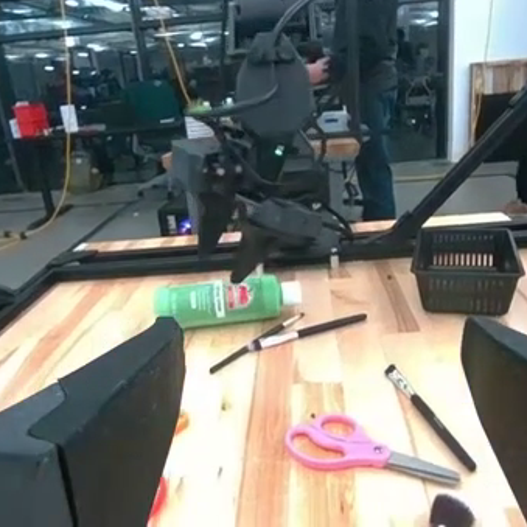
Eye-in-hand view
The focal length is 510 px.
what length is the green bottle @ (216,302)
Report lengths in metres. 0.162 m
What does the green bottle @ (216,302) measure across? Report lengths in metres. 0.046 m
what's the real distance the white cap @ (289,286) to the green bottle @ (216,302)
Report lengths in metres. 0.085 m
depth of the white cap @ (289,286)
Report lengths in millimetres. 574 mm
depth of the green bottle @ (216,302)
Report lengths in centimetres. 54.8 cm
